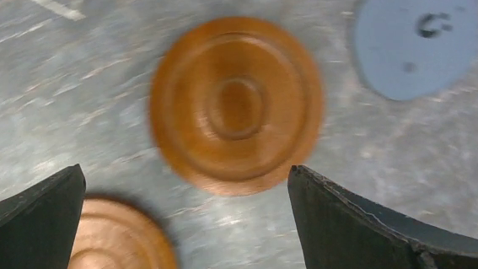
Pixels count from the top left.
Is the closest approach of the TCP's axis to the amber coaster near (x=236, y=88) within 20 mm?
A. No
B. Yes
A. No
how far is the blue coaster near (x=417, y=24) in front of gripper along the direction its pointing
A. 835 mm
B. 435 mm
C. 226 mm
D. 118 mm
D. 118 mm
How far is it, along the gripper's heading, from the fingertips to the amber coaster near (x=236, y=88)?
A. 149 mm
B. 276 mm
C. 81 mm
D. 44 mm
C. 81 mm
In this picture, the blue coaster near (x=417, y=24) is left of the gripper or right?
A. left
B. right
B. right
